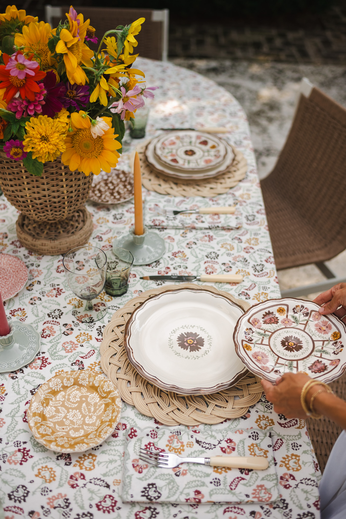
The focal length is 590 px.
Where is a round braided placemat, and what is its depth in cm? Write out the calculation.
Pixel: (170, 399)
Endpoints: (103, 337), (242, 415)
Size in pixels = √((242 − 103)² + (415 − 337)²) = 159 px
Real size ≈ 30.2 cm
Depth = focal length × real size / size in pixels = 590 × 30.2 / 159 = 112.1 cm
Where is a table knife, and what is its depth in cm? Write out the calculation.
Pixel: (200, 278)
Endpoints: (140, 278), (242, 278)
Size in pixels = 242 − 140 = 102 px
Real size ≈ 23.2 cm
Depth = focal length × real size / size in pixels = 590 × 23.2 / 102 = 134.2 cm
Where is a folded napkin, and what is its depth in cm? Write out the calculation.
Pixel: (196, 474)
Endpoints: (123, 469), (274, 469)
Size in pixels = 274 − 123 = 151 px
Real size ≈ 26.1 cm
Depth = focal length × real size / size in pixels = 590 × 26.1 / 151 = 102.0 cm
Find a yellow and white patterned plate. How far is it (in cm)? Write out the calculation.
Pixel: (74, 411)
Endpoints: (30, 429), (118, 393)
Size in pixels = √((118 − 30)² + (429 − 393)²) = 95 px
Real size ≈ 17.4 cm
Depth = focal length × real size / size in pixels = 590 × 17.4 / 95 = 108.1 cm
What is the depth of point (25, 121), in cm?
113.4
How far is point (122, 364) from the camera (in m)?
1.170
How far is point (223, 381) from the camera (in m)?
1.132
